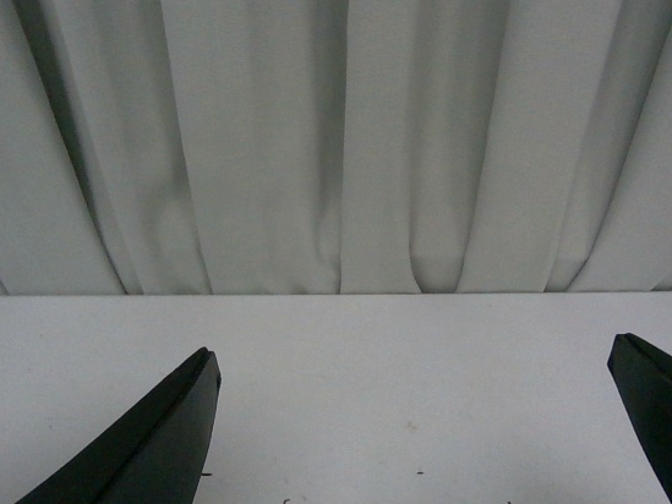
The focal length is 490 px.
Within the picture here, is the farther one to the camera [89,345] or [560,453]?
[89,345]

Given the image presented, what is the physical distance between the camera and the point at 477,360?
1.527 ft

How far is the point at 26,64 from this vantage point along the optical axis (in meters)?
0.41

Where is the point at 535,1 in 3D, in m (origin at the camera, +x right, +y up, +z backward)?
(0.144, 0.181, -0.340)

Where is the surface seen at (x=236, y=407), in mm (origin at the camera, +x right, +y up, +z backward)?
(-86, -135, -427)

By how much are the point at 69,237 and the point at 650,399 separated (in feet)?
1.80

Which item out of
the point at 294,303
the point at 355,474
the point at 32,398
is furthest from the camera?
the point at 294,303

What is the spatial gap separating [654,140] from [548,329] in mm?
207

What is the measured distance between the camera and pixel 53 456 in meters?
0.40

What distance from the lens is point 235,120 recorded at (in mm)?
418

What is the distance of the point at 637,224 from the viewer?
0.46m

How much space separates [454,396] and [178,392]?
38.1 centimetres

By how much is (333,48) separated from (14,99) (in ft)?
0.91

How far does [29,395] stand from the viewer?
0.45 m

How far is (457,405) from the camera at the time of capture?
41.9 cm

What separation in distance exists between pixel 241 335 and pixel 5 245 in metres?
0.27

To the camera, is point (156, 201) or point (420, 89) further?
point (156, 201)

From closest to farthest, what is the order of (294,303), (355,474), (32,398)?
(355,474) < (32,398) < (294,303)

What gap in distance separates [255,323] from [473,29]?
0.35m

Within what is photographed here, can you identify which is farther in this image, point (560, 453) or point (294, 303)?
point (294, 303)

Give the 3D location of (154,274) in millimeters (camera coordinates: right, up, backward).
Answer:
(-200, -25, -547)

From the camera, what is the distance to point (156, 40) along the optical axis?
0.40m

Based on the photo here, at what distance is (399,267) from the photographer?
0.52 m
